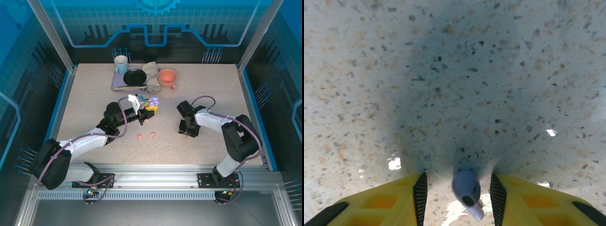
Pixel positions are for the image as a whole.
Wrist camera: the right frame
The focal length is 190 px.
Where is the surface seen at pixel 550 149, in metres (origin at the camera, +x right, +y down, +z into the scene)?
(0.043, 0.015, 0.083)

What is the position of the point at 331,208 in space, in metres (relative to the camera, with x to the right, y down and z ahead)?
(-0.041, 0.031, 0.060)

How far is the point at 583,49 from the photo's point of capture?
0.221 ft

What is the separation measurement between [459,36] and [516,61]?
2.4 centimetres

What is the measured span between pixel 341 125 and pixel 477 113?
0.208 ft

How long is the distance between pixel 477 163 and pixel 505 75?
43mm

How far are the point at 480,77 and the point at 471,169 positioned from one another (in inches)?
1.78

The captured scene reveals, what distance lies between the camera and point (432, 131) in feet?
0.276

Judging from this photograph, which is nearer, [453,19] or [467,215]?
[453,19]

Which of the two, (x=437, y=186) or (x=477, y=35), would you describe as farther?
(x=437, y=186)

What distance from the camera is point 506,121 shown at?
0.080 m

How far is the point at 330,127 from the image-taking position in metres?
0.087

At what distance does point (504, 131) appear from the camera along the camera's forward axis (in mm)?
82

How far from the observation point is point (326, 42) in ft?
0.238

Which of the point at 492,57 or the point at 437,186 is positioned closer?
the point at 492,57

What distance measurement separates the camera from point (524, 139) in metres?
0.082

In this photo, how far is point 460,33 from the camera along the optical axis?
0.224 ft
